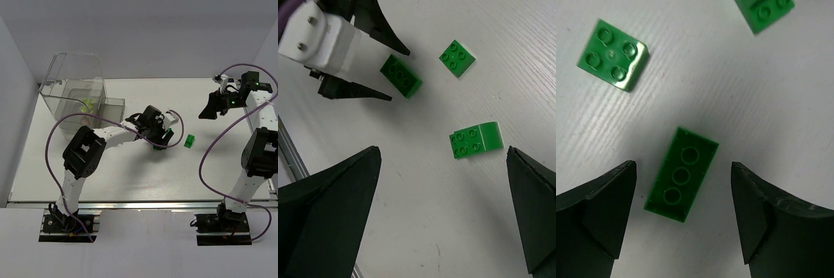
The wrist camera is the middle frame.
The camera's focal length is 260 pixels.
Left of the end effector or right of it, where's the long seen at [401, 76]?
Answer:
left
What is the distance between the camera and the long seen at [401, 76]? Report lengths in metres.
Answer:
0.362
